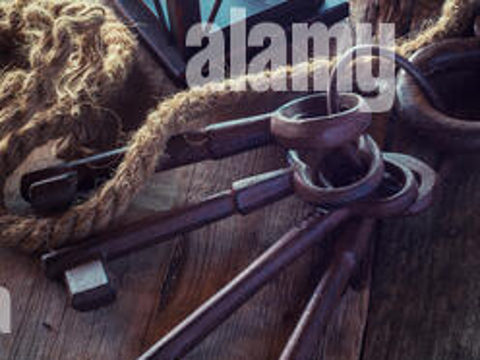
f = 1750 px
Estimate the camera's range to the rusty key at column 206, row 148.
around 61.3cm
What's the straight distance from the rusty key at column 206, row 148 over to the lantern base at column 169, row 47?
around 6.5cm
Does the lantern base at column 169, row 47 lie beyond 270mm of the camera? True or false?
true
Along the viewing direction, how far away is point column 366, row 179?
around 57.5cm
